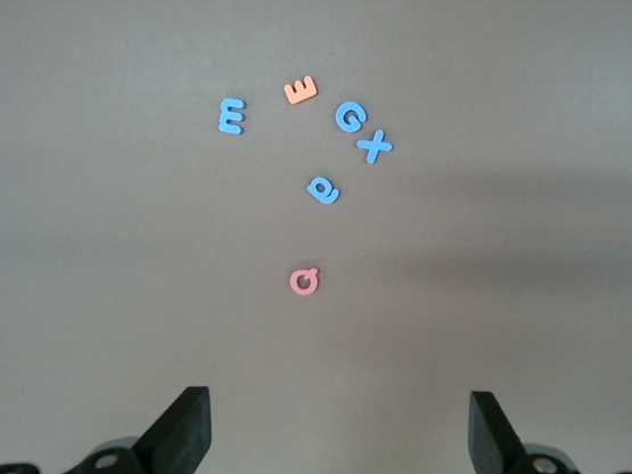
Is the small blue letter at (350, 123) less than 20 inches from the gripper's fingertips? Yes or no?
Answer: Yes.
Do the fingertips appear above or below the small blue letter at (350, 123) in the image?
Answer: Below.
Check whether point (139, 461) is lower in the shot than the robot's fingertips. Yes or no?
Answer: Yes.
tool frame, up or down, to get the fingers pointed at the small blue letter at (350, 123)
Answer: Up.
